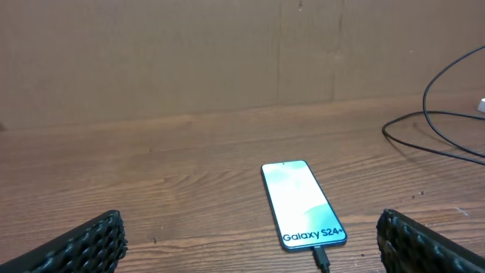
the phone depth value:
29.2 cm
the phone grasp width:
7.4 cm
